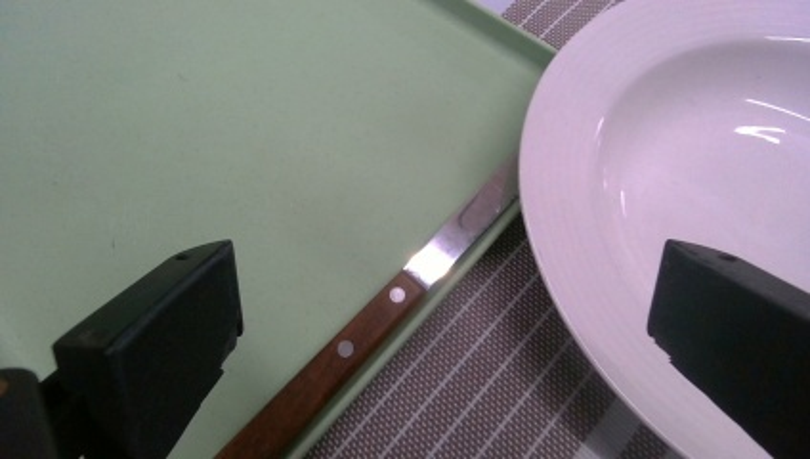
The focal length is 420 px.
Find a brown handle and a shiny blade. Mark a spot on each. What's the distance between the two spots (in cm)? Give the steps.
Brown handle: at (262, 440), depth ~ 14.4 cm
Shiny blade: at (428, 264), depth ~ 17.1 cm
Difference across the image ~ 8.4 cm
Depth difference = 17.1 - 14.4 = 2.7 cm
Distance = sqrt(difference across the image**2 + depth difference**2) = sqrt(8.4**2 + 2.7**2) = 8.8 cm
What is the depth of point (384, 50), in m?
0.220
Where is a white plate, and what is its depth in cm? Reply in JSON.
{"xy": [665, 152], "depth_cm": 18.2}
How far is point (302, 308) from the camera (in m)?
0.172
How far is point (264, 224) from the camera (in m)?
0.187
